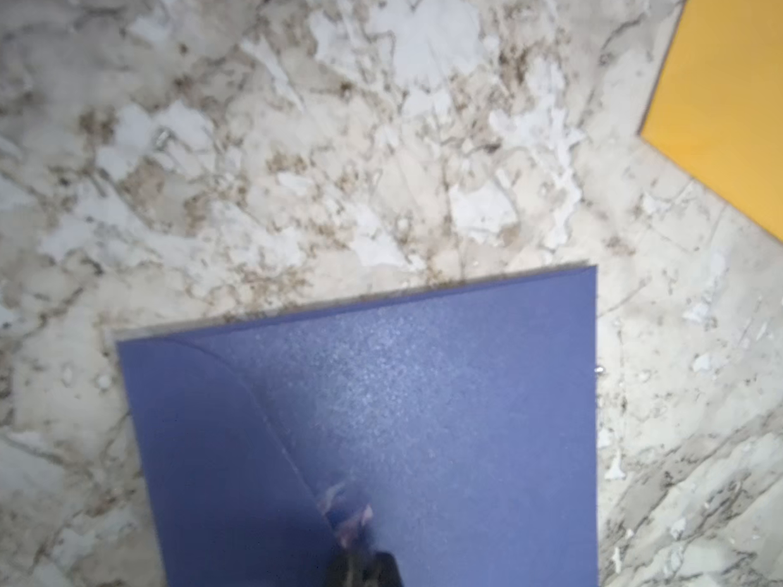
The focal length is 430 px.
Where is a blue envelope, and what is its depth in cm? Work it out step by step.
Pixel: (462, 434)
Endpoints: (159, 543), (596, 475)
Size in the image = √((596 − 159)² + (543 − 475)²) = 442 px
Actual size ≈ 10.5 cm
Distance = focal length × actual size / size in the image = 430 × 10.5 / 442 = 10.2 cm
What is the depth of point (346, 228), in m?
0.087
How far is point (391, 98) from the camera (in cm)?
8.7
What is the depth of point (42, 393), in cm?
7.5
